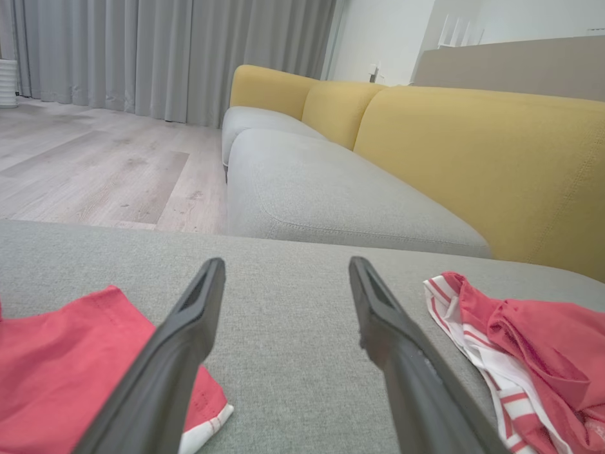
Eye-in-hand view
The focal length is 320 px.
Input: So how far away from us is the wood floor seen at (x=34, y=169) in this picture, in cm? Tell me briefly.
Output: Somewhere near 136 cm.
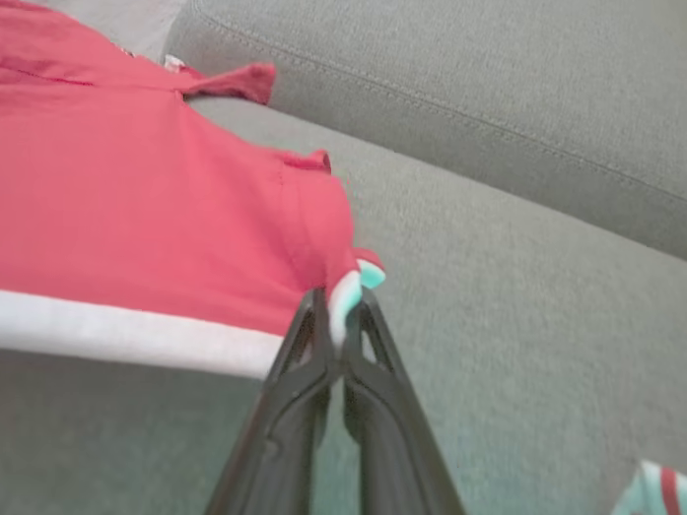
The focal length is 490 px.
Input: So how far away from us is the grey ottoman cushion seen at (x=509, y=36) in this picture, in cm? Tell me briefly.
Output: Somewhere near 40 cm.
